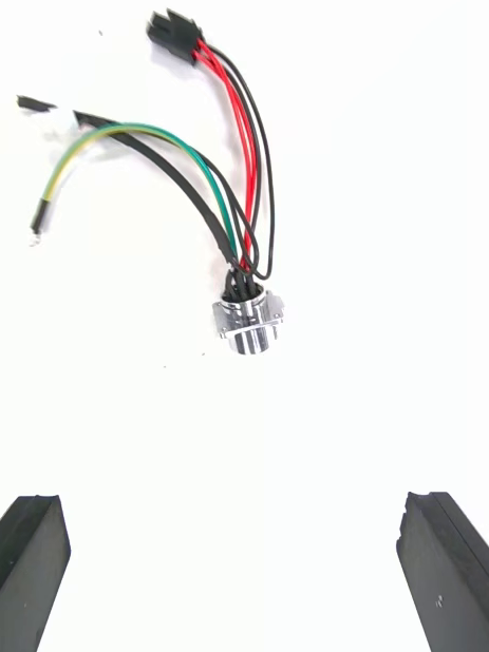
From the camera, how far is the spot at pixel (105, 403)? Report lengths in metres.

0.244 m

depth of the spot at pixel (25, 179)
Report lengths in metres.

0.226 m

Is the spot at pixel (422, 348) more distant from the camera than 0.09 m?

Yes

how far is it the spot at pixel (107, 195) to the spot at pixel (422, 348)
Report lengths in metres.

0.188 m

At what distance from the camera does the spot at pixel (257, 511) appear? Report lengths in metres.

0.245 m

